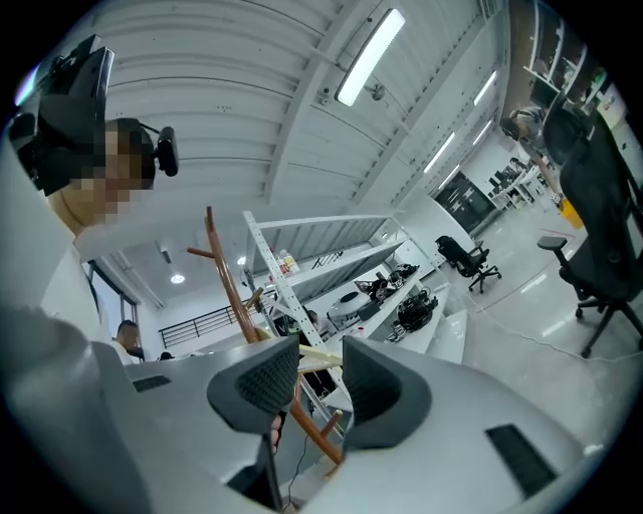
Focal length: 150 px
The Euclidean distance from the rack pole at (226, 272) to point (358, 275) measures 1.59m.
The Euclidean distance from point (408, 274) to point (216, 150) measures 2.42m.
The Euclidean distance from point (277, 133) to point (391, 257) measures 2.21m.
